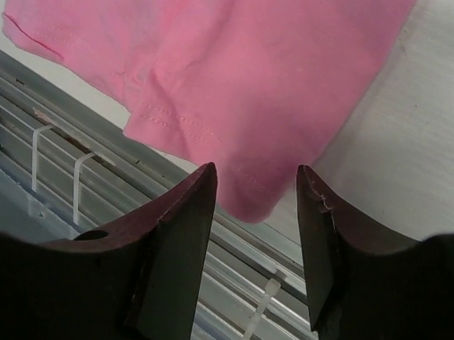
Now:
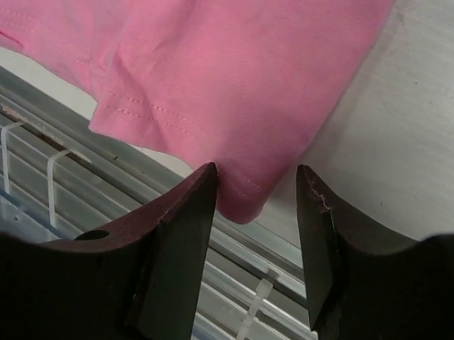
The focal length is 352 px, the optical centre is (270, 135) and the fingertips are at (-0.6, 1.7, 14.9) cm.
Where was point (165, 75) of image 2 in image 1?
[192, 90]
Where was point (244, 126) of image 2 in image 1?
[260, 137]
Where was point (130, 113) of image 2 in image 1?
[159, 122]
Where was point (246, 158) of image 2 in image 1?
[260, 165]
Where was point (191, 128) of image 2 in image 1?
[212, 138]
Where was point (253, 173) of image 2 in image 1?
[266, 178]
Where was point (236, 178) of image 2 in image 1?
[249, 183]
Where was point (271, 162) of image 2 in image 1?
[283, 169]
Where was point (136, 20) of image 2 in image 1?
[171, 41]
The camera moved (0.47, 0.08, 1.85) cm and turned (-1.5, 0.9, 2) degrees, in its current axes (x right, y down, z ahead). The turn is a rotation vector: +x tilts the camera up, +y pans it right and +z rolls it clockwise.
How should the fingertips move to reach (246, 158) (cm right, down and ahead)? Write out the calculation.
Match in image 1: (260, 165)
Lens distortion: small
Without the rotation = (260, 165) rotated by (1.5, -0.9, -2) degrees = (255, 156)
Disparity in x = 255 - 246 = 9 px, too small to triangulate
Estimated depth: about 15.6 cm
Right of the camera = (x - centre x) * depth / focal length = (246 - 270) * 15.6 / 352 = -1.1 cm
Down from the camera = (y - centre y) * depth / focal length = (158 - 135) * 15.6 / 352 = 1.0 cm
Offset = (right, down, depth) - fingertips = (-1.1, 1.0, 15.6) - (-0.6, 1.7, 14.9) = (-0.5, -0.7, 0.7) cm
Would closing now pinch that exact spot? maybe
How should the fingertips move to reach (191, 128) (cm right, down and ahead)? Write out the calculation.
Match in image 1: (212, 138)
Lens distortion: small, but the parallax is too slight for a reliable depth
Estimated depth: about 16.2 cm
Right of the camera = (x - centre x) * depth / focal length = (191 - 270) * 16.2 / 352 = -3.6 cm
Down from the camera = (y - centre y) * depth / focal length = (128 - 135) * 16.2 / 352 = -0.3 cm
Offset = (right, down, depth) - fingertips = (-3.6, -0.3, 16.2) - (-0.6, 1.7, 14.9) = (-3.0, -2.0, 1.3) cm
Would closing now pinch that exact spot? no
